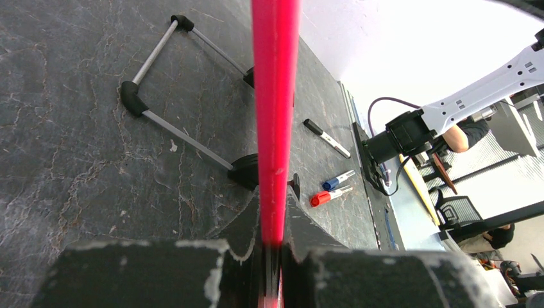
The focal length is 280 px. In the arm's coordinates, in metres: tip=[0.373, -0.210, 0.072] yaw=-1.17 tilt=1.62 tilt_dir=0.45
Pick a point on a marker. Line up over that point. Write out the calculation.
Marker: at (312, 126)
Spot straight below the gripper: (197, 234)
Gap right in the image ≈ 0.163 m
Gap up in the image ≈ 0.249 m
Image right, in the arm's axes = (cos(yaw), sin(yaw)) = (cos(-1.17), sin(-1.17)) = (0.390, -0.921)
Image up, in the arm's axes = (-sin(yaw), cos(yaw)) = (0.921, 0.390)
Move = gap right × image right + gap up × image up = 0.163 × (0.390, -0.921) + 0.249 × (0.921, 0.390) = (0.293, -0.053) m
New position = tip + move = (0.373, -0.210) + (0.293, -0.053) = (0.666, -0.263) m
Length of the move = √(0.293² + (-0.053)²) = 0.298 m
Already lined up (within 0.02 m)? 0.298 ≥ 0.02, so no
